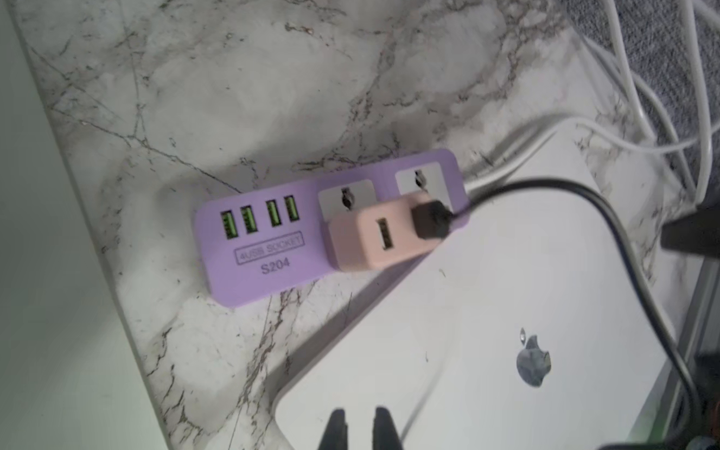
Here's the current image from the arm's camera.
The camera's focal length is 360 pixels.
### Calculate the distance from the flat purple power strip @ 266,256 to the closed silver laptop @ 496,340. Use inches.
Straight-line distance, the flat purple power strip @ 266,256 to the closed silver laptop @ 496,340: 6.4 in.

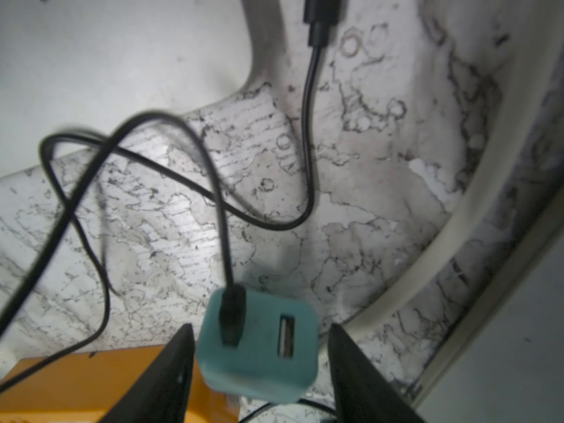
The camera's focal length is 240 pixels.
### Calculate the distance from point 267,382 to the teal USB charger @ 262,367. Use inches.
Straight-line distance, point 267,382 to the teal USB charger @ 262,367: 0.2 in.

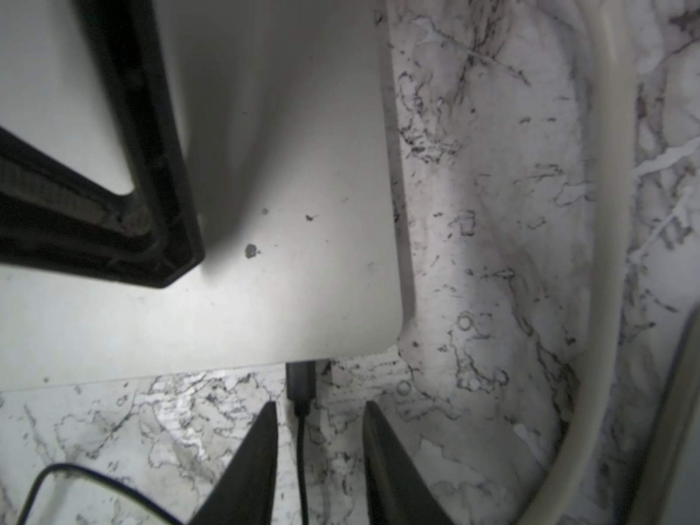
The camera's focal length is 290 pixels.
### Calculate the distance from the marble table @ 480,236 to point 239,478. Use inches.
Straight-line distance, the marble table @ 480,236 to point 239,478: 4.0 in.

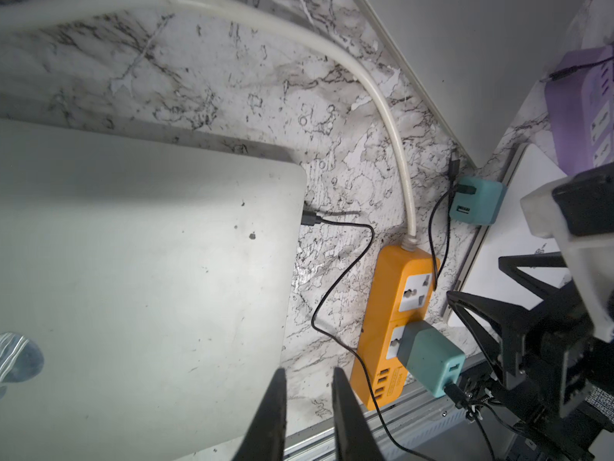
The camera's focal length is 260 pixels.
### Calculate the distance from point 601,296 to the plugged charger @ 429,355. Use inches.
Straight-line distance, point 601,296 to the plugged charger @ 429,355: 4.5 in.

